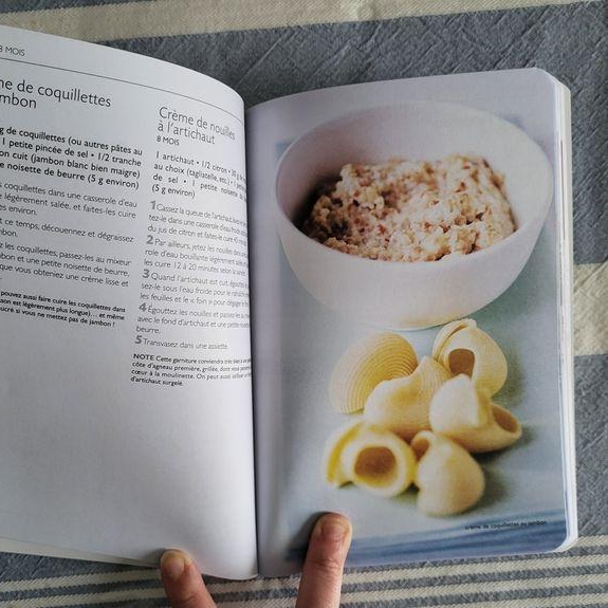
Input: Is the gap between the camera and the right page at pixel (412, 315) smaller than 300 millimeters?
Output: No.
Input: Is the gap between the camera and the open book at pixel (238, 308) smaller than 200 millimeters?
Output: No.
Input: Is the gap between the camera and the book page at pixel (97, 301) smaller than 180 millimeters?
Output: No.
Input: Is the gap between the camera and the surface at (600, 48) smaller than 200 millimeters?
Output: No.
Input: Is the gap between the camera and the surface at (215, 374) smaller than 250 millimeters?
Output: No.
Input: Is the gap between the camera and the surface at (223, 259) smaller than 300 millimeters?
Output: No.
